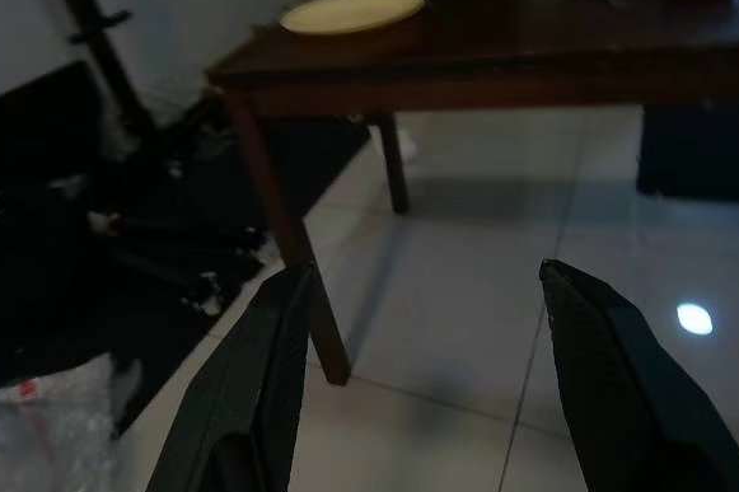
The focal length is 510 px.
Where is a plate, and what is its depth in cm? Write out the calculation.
Position in the image: (373, 6)
Edge pixels: (280, 22), (423, 0)
Size in the image = sqrt((423 - 280)^2 + (22 - 0)^2) = 145 px
Physical size ≈ 21.2 cm
Depth = focal length * physical size / size in the image = 510 * 21.2 / 145 = 74.6 cm
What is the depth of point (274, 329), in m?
0.083
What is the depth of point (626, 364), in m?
0.076
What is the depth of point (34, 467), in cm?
75.7
